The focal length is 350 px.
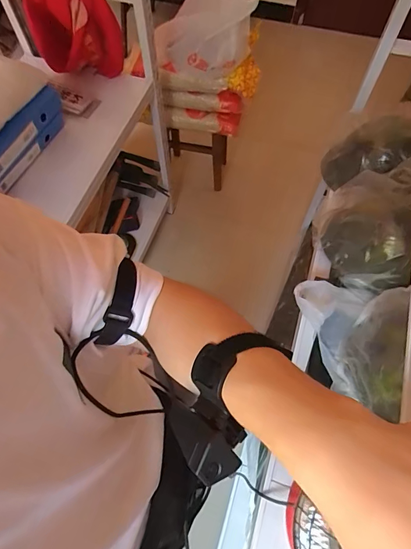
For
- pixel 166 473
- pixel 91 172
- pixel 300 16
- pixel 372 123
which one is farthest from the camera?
pixel 300 16

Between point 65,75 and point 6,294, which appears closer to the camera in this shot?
point 6,294

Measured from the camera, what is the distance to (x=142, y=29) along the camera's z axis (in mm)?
1002

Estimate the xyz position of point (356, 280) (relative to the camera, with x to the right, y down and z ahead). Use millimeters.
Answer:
(319, 13, 771)

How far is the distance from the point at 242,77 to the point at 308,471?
4.269 ft

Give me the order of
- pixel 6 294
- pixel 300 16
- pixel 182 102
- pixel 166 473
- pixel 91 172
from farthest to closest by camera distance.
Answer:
pixel 300 16
pixel 182 102
pixel 91 172
pixel 166 473
pixel 6 294

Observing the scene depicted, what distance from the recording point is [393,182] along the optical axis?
2.464 feet

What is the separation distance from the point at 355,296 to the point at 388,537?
0.667 meters

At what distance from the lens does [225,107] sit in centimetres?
132.5

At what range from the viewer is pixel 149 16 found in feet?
3.247

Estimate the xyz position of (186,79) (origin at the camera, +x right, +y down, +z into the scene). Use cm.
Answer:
(-6.9, -70.6, 126.1)

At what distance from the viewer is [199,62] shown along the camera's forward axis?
1178 mm

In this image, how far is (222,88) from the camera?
126.7 cm

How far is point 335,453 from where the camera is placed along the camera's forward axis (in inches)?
7.33

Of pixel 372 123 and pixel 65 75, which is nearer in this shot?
pixel 372 123

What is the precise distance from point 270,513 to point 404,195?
0.869m

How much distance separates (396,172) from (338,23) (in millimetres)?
2010

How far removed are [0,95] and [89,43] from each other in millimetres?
339

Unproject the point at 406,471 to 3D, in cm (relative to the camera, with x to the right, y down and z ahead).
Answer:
(9.4, 9.2, 17.4)

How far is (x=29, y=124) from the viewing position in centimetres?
88.7

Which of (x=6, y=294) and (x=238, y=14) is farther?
(x=238, y=14)

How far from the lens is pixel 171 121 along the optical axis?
1.430 m

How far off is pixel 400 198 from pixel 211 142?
95.0cm
